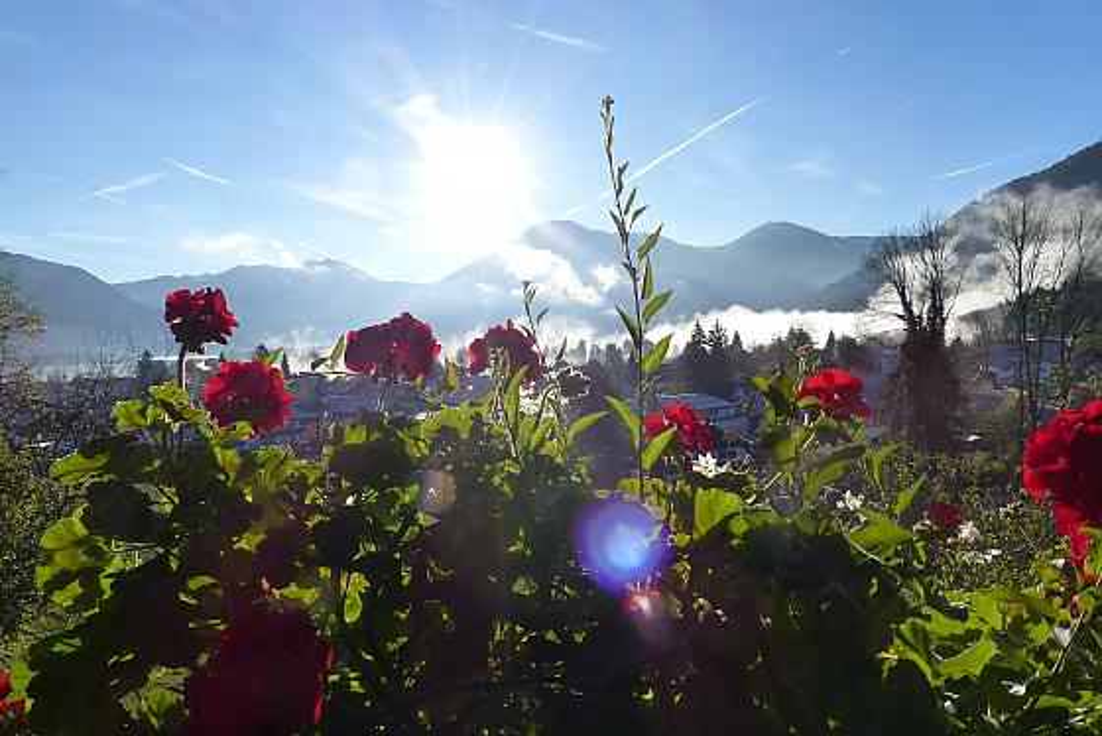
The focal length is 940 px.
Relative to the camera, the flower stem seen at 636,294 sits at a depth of eighty centimetres.
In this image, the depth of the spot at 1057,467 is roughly eighty-one centimetres.
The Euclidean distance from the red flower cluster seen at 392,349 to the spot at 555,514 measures thirty-one centimetres.
